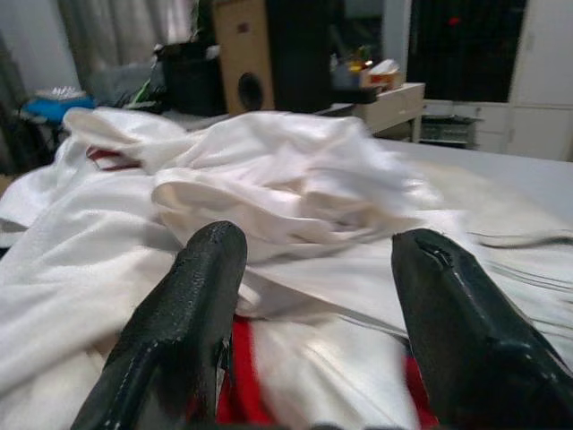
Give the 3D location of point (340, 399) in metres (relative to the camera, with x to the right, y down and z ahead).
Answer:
(0.022, 0.081, 0.160)

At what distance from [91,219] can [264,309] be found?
10.6cm

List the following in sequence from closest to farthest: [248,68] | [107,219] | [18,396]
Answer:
[18,396] < [107,219] < [248,68]

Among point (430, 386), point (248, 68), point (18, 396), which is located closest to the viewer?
point (430, 386)

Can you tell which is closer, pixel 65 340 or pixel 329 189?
pixel 65 340

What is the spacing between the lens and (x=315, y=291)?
196 millimetres

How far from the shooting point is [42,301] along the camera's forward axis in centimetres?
16.0

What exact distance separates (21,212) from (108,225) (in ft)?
0.312

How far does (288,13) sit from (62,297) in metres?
0.873

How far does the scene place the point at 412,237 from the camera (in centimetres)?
8.9

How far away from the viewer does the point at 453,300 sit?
0.069 metres

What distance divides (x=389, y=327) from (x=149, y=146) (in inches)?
7.92

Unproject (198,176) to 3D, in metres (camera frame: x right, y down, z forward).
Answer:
(-0.050, -0.020, 0.197)

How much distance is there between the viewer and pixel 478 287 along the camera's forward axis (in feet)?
0.225

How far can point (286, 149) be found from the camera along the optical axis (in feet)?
0.797

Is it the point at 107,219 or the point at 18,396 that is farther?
the point at 107,219

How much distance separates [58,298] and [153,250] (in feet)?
0.163

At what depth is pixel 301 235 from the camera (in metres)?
0.204

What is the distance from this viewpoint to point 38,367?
0.145m

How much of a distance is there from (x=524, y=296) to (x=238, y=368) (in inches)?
7.21

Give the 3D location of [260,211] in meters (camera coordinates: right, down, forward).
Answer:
(-0.016, -0.001, 0.195)

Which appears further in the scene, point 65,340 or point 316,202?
point 316,202

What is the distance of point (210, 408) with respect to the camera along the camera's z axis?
7.0cm
